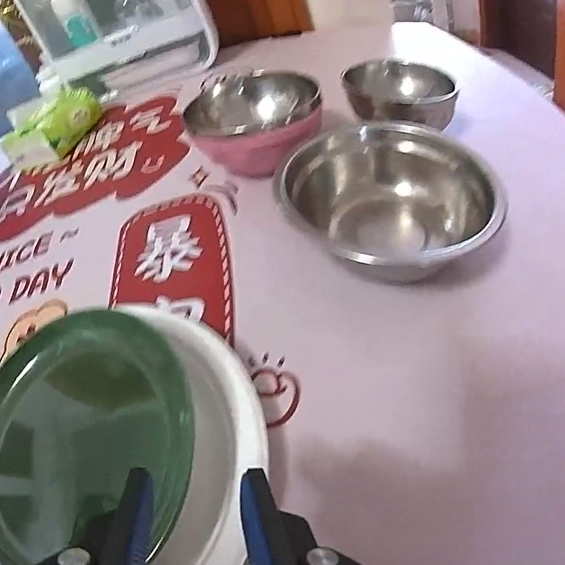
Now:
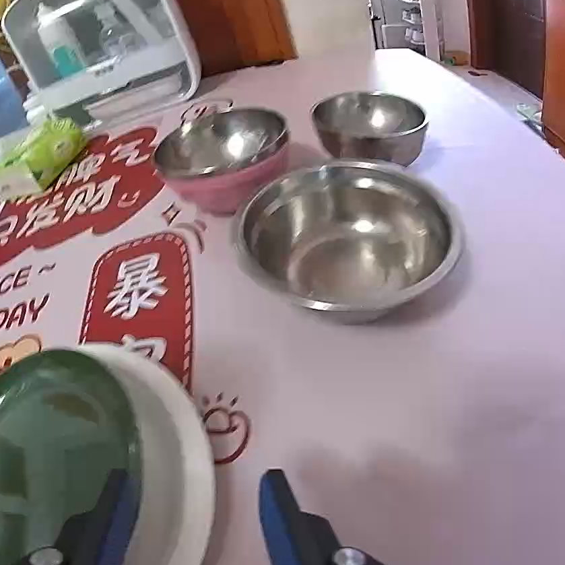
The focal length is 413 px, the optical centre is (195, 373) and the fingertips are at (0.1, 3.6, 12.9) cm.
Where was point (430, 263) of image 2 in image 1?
[472, 225]
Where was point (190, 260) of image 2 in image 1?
[224, 221]
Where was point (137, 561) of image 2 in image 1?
[177, 543]
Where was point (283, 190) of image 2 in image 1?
[326, 148]
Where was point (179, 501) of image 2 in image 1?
[230, 467]
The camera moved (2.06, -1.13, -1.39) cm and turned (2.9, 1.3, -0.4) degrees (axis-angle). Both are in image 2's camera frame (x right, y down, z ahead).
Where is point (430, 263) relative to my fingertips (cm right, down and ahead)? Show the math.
Same point in image 1: (472, 225)
Lens distortion: too large to triangulate
Depth ≈ 22.1 cm
Right of the camera ≈ 14.7 cm
Down from the camera ≈ -6.8 cm
From the fingertips = (right, down, depth) − fingertips = (14.7, -6.8, 22.1) − (0.1, 3.6, 12.9) = (14.6, -10.4, 9.2) cm
Would closing now pinch that exact spot? no
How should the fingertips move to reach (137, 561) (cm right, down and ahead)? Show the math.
Same point in image 1: (177, 543)
Lens distortion: too large to triangulate
Depth ≈ 19.3 cm
Right of the camera ≈ -3.0 cm
Down from the camera ≈ 9.6 cm
From the fingertips = (right, down, depth) − fingertips = (-3.0, 9.6, 19.3) − (0.1, 3.6, 12.9) = (-3.1, 6.0, 6.4) cm
Would closing now pinch that exact spot? no
